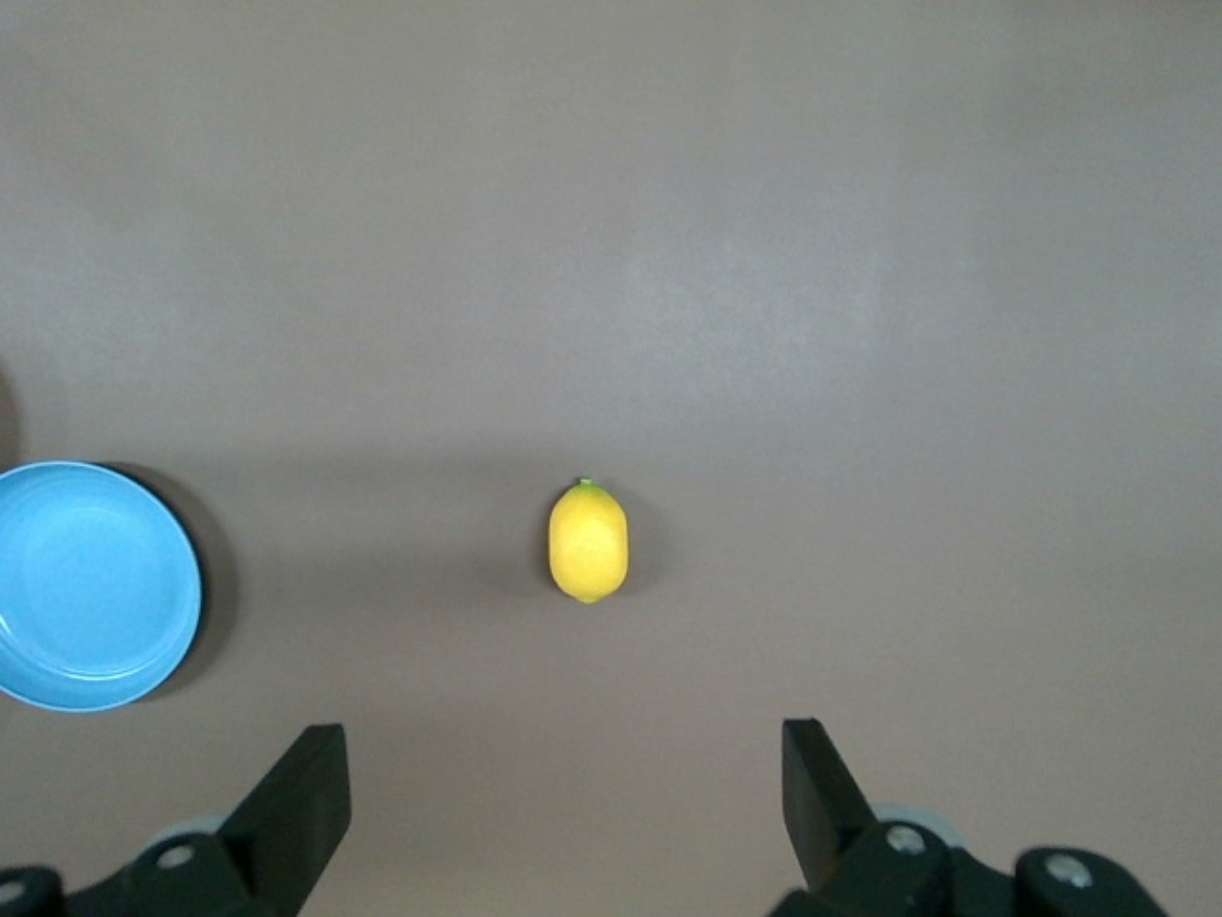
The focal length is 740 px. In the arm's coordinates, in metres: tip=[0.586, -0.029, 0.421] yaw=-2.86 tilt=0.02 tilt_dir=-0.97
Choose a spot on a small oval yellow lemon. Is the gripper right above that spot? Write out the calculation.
Small oval yellow lemon: pixel (587, 530)
Spot straight below the gripper: (599, 490)
Error right in the image ≈ -0.008 m
Error up in the image ≈ -0.026 m
Image right, in the arm's axes = (cos(yaw), sin(yaw)) = (cos(-2.86), sin(-2.86)) = (-0.961, -0.278)
Image up, in the arm's axes = (-sin(yaw), cos(yaw)) = (0.278, -0.961)
Move = error right × image right + error up × image up = -0.008 × (-0.961, -0.278) + (-0.026) × (0.278, -0.961) = (0.000, 0.027) m
New position = tip + move = (0.586, -0.029) + (0.000, 0.027) = (0.586, -0.002) m
Distance to move = √(0.000² + 0.027²) = 0.027 m
Lined up (within 0.02 m)? 0.027 ≥ 0.02, so no
